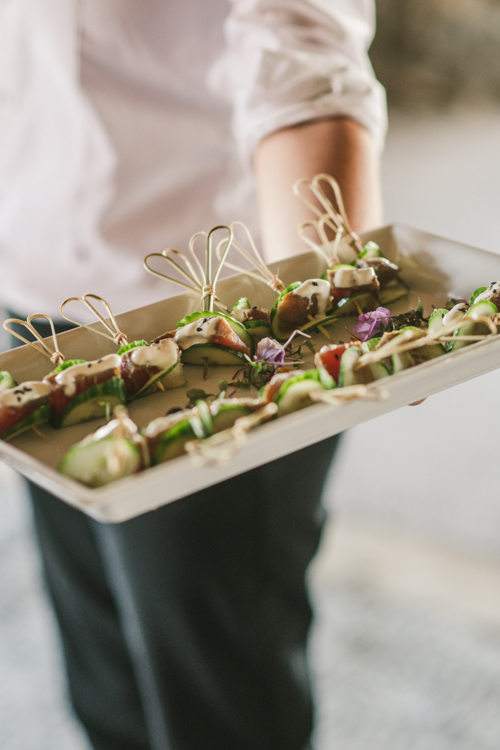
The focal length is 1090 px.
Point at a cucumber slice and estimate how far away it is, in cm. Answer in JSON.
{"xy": [97, 462], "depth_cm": 53.2}
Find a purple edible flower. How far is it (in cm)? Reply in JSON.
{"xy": [274, 349], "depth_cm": 66.0}
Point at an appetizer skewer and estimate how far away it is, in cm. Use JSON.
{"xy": [207, 322], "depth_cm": 64.9}
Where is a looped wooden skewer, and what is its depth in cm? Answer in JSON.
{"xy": [228, 439], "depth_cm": 52.6}
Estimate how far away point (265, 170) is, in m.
0.839
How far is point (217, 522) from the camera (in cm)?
80.6
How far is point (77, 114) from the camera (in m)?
0.852
